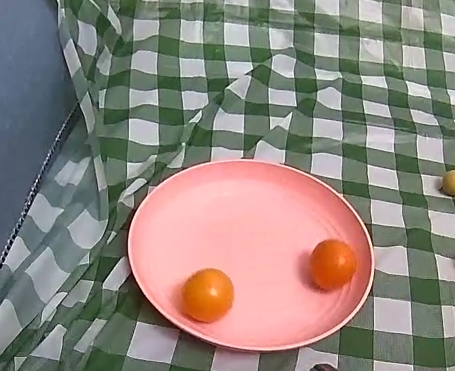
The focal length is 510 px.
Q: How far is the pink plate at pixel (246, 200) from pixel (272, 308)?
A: around 114 mm
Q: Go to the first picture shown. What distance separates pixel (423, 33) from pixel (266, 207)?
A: around 385 mm
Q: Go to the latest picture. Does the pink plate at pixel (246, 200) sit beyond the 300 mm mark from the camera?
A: yes
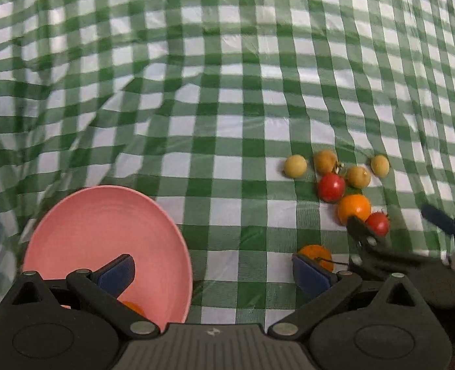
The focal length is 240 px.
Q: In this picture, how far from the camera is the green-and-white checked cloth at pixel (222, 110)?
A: around 315 mm
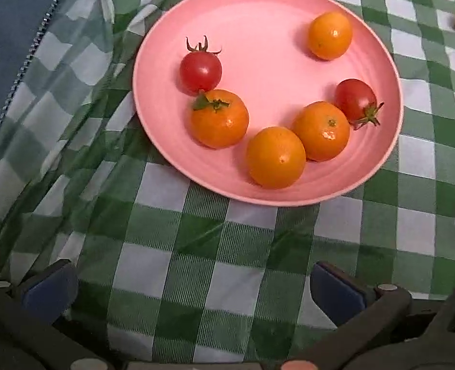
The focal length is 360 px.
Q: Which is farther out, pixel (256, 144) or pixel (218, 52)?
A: pixel (218, 52)
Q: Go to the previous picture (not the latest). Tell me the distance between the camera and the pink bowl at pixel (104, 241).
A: around 232 mm
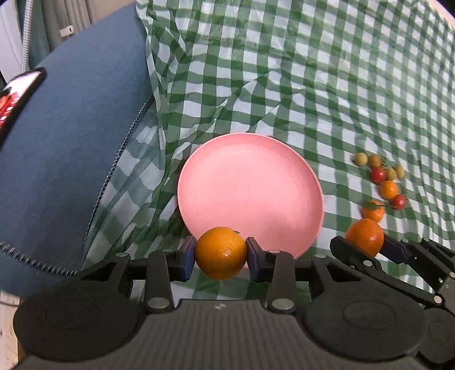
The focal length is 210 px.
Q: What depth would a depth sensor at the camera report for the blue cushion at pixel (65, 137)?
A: around 163 mm
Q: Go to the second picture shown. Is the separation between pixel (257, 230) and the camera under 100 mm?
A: no
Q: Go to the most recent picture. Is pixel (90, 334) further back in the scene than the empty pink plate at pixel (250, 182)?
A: no
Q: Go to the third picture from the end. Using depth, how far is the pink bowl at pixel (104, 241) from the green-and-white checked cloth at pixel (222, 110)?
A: around 219 mm
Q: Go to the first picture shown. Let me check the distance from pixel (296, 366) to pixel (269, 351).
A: around 26 mm
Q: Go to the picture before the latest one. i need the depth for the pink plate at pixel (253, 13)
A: around 281 mm
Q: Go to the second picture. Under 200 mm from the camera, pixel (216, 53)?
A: no
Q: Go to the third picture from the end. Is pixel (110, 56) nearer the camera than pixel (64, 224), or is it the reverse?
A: pixel (64, 224)
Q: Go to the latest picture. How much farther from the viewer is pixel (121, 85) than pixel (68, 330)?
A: around 194 mm
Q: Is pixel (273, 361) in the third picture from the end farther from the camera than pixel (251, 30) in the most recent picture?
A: no
